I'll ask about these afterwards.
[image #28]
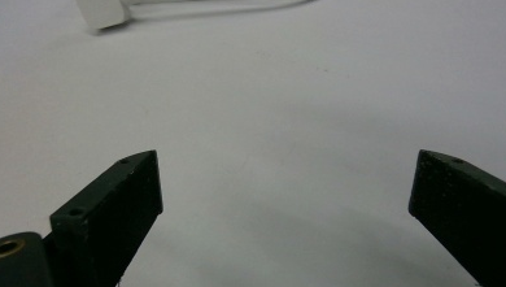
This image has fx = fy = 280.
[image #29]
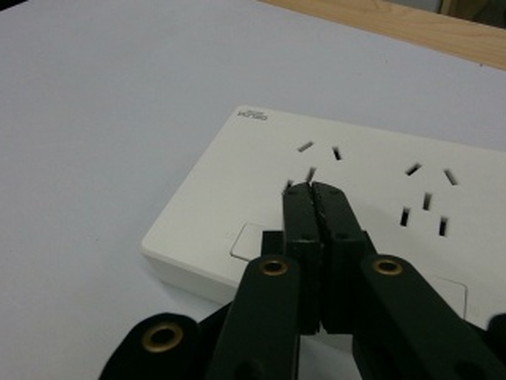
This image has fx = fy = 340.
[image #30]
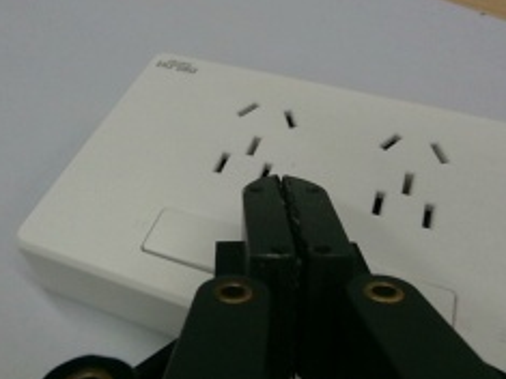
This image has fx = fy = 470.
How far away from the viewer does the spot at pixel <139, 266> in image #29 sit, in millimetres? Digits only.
148
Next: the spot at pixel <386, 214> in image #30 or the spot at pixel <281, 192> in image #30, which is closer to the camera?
spot at pixel <281, 192> in image #30
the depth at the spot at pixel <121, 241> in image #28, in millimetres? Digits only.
70
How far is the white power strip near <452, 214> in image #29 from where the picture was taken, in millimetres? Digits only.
113
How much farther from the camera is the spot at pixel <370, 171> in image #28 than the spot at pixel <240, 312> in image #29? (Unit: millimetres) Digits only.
74
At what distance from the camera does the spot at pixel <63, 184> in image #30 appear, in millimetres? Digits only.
129
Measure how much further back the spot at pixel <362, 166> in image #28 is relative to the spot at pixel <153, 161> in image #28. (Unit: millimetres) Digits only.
45
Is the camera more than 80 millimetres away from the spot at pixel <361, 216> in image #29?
yes
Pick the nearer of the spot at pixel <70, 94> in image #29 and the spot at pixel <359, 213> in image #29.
spot at pixel <359, 213> in image #29
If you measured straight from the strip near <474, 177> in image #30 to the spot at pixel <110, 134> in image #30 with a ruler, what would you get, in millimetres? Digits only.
104
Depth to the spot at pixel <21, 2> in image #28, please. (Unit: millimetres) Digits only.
319
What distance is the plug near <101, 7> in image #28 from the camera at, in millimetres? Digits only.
237
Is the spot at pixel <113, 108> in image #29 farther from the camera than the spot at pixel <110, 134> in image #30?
yes
